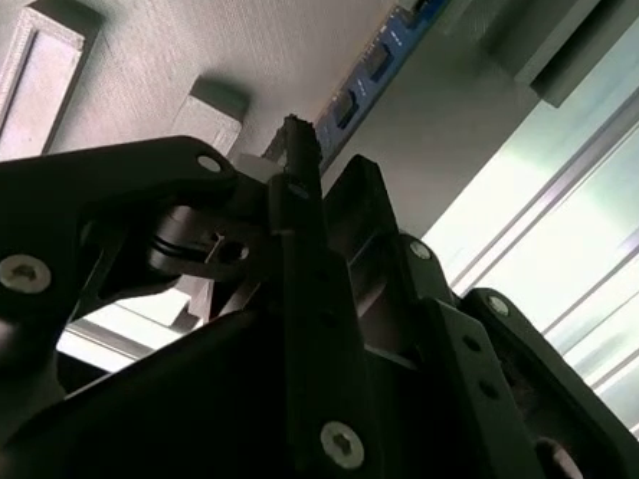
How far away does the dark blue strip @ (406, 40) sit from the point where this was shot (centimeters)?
13.5 cm
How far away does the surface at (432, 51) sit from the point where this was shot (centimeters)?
16.0 cm
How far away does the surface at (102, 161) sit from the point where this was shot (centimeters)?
9.8 cm
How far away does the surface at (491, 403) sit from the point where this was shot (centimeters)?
8.6 cm
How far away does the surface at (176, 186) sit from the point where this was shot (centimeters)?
10.2 cm
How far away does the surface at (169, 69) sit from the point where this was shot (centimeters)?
16.0 cm
